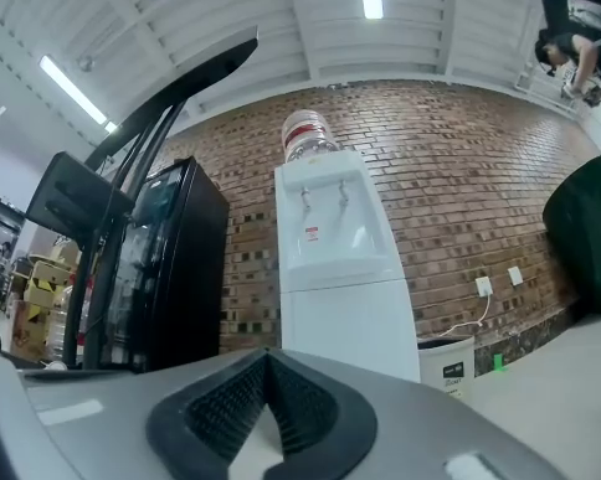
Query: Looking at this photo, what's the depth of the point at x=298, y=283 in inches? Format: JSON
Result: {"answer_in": 17.2}
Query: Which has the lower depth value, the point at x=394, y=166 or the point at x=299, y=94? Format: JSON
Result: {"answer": "point at x=394, y=166"}
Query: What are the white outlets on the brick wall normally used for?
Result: They are used to supply electricity to plugged-in devices.
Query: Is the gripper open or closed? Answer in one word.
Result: Open
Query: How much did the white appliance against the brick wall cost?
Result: Can't tell from the photo.
